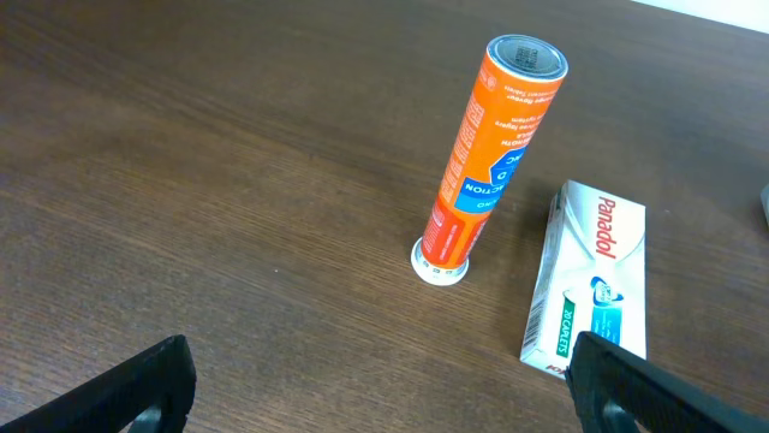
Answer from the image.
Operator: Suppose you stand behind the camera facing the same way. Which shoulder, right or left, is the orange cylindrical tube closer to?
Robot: right
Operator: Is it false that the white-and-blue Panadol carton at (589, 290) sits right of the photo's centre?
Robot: no
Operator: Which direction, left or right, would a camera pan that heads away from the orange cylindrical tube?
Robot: left
